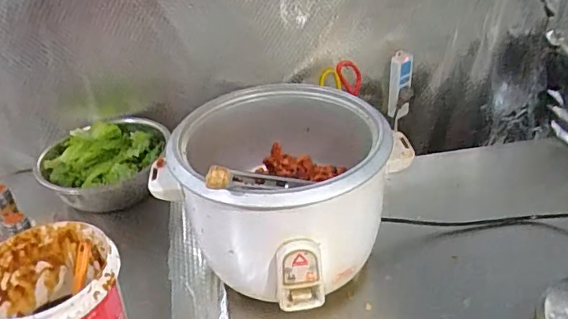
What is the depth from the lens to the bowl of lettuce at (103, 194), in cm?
104.4
